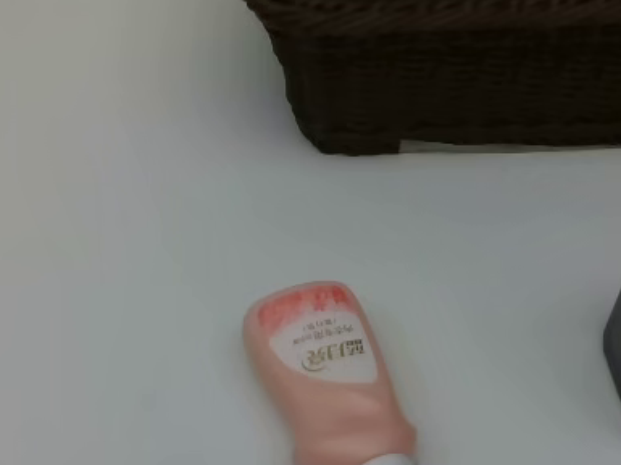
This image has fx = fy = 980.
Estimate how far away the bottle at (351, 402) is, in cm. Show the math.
True span ≈ 4.5 cm
Edges: (291, 429), (390, 386)
Apparent span = √((390 − 291)² + (429 − 386)²) = 108 px
Distance = focal length × true span / apparent span = 980 × 4.5 / 108 = 40.8 cm
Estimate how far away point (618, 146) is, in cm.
53.5
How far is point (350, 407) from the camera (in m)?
0.397
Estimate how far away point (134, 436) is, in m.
0.420
